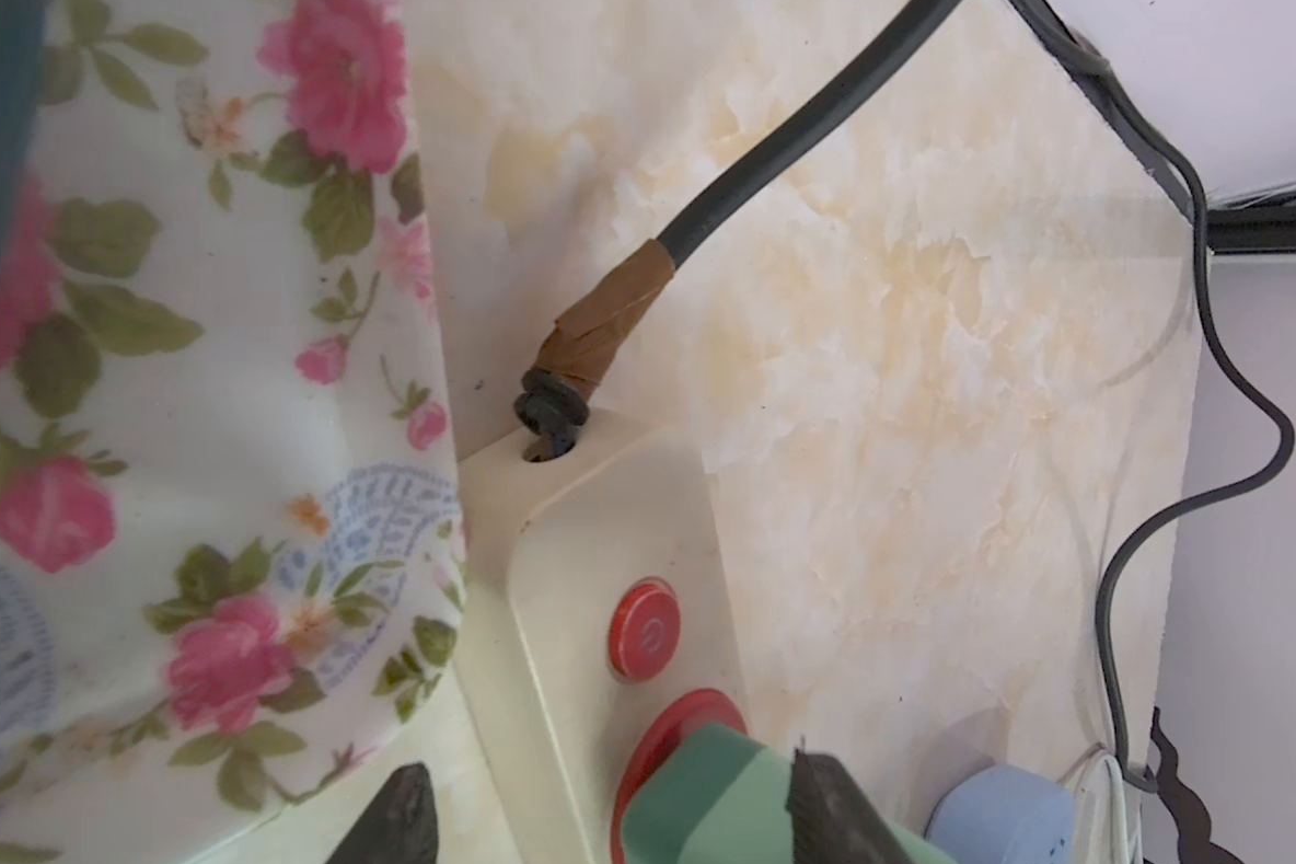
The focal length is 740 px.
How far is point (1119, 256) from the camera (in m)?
0.400
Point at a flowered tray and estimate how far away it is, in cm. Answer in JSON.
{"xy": [132, 621], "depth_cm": 9.8}
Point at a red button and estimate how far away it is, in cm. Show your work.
Position in the image: (644, 621)
Endpoints: (644, 578), (644, 680)
Apparent span = 680 - 578 = 102 px
Real span ≈ 1.7 cm
Distance = focal length · real span / apparent span = 740 · 1.7 / 102 = 12.3 cm
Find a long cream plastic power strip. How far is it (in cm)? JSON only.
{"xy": [592, 520], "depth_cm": 11.9}
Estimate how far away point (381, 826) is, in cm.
8.1
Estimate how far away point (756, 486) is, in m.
0.197
